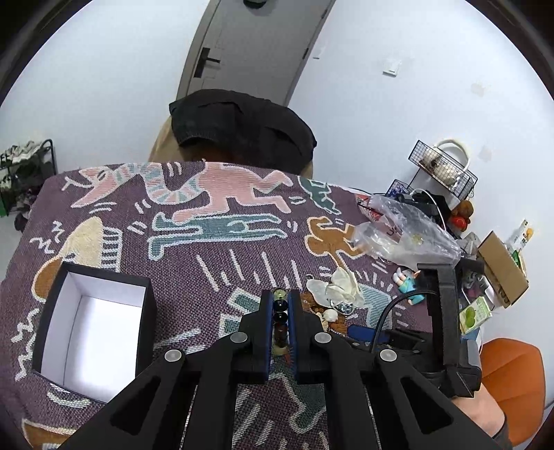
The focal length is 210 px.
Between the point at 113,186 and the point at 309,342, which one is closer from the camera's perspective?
the point at 309,342

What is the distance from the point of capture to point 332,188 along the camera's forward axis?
0.556 meters

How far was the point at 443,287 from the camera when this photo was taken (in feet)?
0.416

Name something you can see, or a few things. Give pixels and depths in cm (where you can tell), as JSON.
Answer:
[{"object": "clear plastic bag", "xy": [401, 228]}, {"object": "beaded bracelet", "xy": [279, 313]}, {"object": "open black box", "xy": [93, 325]}, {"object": "patterned purple tablecloth", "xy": [215, 249], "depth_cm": 28.8}]

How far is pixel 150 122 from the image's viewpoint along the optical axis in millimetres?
1144

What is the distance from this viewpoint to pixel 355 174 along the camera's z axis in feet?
3.524

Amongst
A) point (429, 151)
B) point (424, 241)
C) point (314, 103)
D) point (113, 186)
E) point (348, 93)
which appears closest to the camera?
point (113, 186)

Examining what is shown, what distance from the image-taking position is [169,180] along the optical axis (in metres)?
0.352

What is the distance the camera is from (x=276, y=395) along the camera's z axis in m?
0.173

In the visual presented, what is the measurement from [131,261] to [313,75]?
1656 mm

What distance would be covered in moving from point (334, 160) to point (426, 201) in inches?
28.34

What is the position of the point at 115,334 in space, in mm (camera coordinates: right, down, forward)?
(-165, 95, 152)

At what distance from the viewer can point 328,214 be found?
47.7 centimetres

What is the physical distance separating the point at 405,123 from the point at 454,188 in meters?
0.418

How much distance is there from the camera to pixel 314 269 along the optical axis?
32.8 centimetres

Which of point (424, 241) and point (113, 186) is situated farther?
point (424, 241)

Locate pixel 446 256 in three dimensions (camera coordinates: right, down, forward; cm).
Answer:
(36.5, 3.4, 36.0)

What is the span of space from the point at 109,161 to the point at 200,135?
132.5 cm
